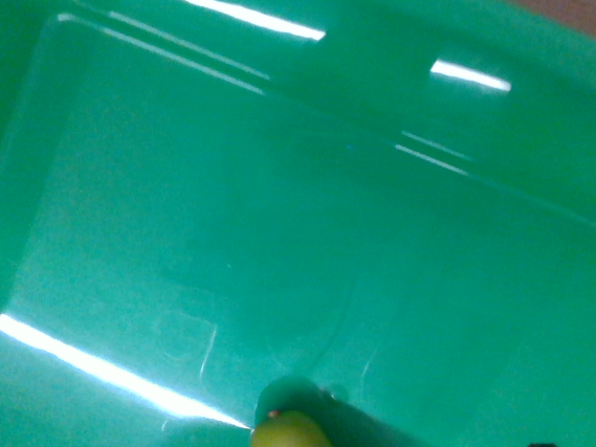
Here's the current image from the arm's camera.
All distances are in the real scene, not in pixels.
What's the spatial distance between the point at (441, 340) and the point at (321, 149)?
around 0.101 meters
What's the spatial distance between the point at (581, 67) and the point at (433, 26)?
around 0.036 meters
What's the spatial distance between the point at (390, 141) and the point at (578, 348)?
around 0.126 meters
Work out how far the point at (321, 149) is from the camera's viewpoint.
around 0.276 meters
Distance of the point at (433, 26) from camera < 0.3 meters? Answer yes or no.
yes
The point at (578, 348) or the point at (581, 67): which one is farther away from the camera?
the point at (578, 348)
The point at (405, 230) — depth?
around 0.280 meters
